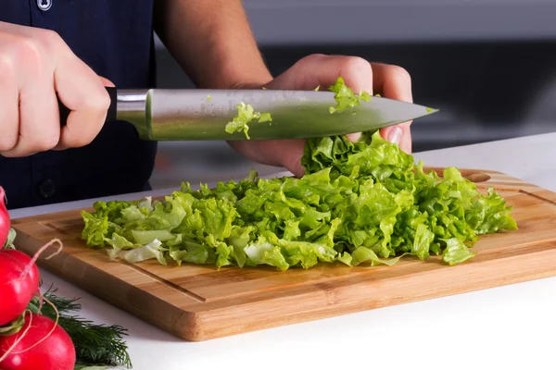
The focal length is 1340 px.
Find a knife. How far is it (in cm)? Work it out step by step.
Position in the image: (222, 109)
Edge pixels: (61, 112), (434, 112)
Apparent size = 434 − 61 = 373 px
Physical size ≈ 26.0 cm
Depth = focal length × physical size ÷ apparent size = 1340 × 26.0 ÷ 373 = 93.4 cm
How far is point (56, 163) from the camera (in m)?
1.09
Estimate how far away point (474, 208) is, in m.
0.91
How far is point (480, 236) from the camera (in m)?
0.91
